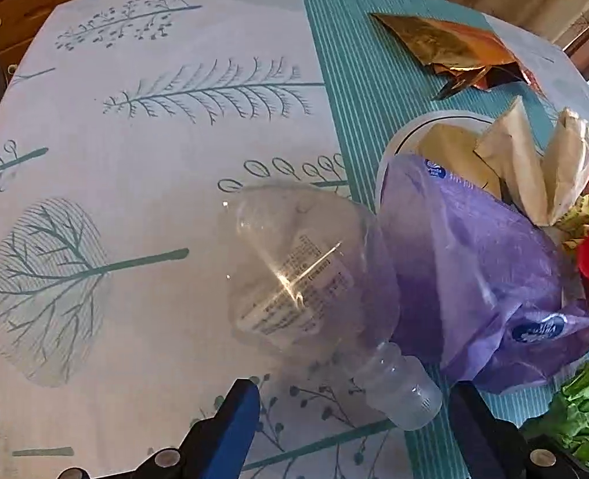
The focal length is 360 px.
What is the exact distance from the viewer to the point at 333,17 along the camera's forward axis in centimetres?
26.9

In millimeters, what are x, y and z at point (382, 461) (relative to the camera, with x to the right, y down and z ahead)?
(39, 103, 140)

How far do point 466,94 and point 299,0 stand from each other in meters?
0.171

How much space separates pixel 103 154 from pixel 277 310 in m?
0.141

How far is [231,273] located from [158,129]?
0.102 meters

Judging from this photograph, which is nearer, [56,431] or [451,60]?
[56,431]

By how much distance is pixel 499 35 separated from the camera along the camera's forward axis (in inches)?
12.92

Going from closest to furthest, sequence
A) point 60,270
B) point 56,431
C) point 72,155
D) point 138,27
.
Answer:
point 56,431, point 60,270, point 72,155, point 138,27

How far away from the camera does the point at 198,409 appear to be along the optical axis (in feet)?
0.462

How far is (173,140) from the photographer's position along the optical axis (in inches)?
7.64

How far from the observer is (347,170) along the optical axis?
0.201 metres

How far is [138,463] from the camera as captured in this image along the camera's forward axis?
12.6 centimetres

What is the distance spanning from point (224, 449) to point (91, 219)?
144 millimetres

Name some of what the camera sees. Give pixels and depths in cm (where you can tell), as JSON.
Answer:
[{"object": "gold wrapper", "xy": [460, 46], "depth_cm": 24.2}, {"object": "clear plastic bottle", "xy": [303, 279]}, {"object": "green paper", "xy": [578, 413], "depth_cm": 9.9}, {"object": "tree-print tablecloth", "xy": [152, 133], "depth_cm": 19.5}, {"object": "white plate", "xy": [426, 121]}]

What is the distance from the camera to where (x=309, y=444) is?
14.0 cm

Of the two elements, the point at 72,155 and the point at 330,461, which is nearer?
the point at 330,461

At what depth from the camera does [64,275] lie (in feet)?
0.510

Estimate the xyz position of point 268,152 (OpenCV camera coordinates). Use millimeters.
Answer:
(-15, -49, 198)
